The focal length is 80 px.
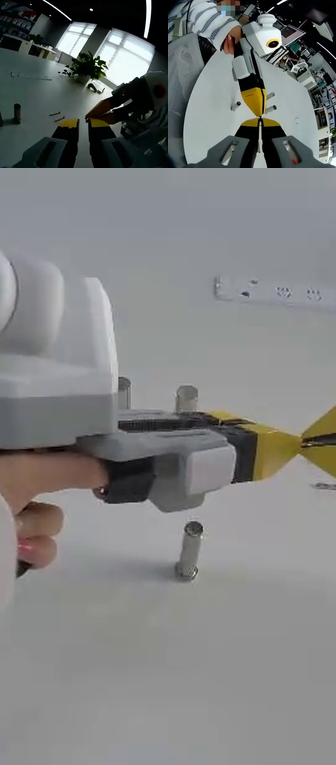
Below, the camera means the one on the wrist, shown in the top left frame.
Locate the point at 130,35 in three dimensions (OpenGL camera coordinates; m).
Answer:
(1.609, 1.681, -2.076)

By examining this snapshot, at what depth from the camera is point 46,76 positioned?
555 mm

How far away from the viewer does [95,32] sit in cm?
267.8

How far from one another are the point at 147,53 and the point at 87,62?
2.324 m

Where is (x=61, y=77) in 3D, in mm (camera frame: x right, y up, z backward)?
(-207, 59, -708)

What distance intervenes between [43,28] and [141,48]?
17.383ft

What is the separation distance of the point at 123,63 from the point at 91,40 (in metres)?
1.445

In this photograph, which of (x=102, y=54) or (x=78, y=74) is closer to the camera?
(x=78, y=74)

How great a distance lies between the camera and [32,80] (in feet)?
1.300

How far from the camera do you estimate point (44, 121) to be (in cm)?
22.4

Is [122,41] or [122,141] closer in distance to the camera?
[122,141]

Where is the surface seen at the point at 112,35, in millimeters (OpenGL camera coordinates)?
(1033, 1764, -2408)

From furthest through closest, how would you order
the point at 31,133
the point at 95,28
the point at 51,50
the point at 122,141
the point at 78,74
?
the point at 51,50
the point at 95,28
the point at 78,74
the point at 31,133
the point at 122,141

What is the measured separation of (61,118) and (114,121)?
229 millimetres

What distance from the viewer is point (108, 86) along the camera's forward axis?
2398 millimetres

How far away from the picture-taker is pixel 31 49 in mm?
2986

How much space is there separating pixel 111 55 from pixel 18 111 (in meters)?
2.714

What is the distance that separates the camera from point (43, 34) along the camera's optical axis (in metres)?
3.995

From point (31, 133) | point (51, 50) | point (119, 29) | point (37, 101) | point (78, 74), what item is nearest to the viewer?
point (31, 133)

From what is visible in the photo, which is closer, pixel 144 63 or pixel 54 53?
pixel 144 63

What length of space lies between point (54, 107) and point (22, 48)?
272.2 cm

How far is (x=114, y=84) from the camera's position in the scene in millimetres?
2301

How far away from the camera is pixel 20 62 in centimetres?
47.1
